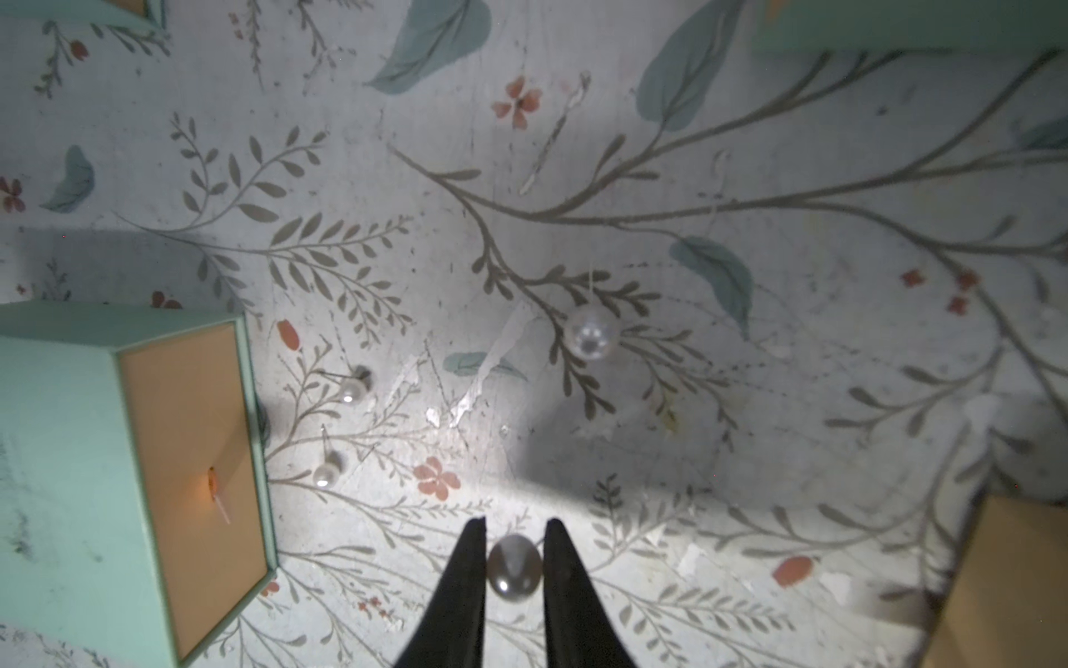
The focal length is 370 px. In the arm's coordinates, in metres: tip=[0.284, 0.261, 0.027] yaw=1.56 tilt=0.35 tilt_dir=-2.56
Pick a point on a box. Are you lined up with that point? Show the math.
Box: at (131, 566)
Going straight down, the gripper lands at: (520, 541)
Offset right in the image: about -0.102 m
Offset up in the image: about -0.009 m
Image right, in the arm's axes = (cos(yaw), sin(yaw)) = (cos(1.56), sin(1.56)) = (0.011, 1.000)
Image up, in the arm's axes = (-sin(yaw), cos(yaw)) = (-1.000, 0.011)
Move = offset right * image right + offset up * image up = -0.102 * (0.011, 1.000) + (-0.009) * (-1.000, 0.011) = (0.008, -0.102) m
New position = tip + move = (0.284, 0.261) + (0.008, -0.102) = (0.292, 0.159) m
Distance to move = sqrt(0.008^2 + (-0.102)^2) = 0.102 m
Lined up (within 0.02 m)? 0.102 >= 0.02, so no
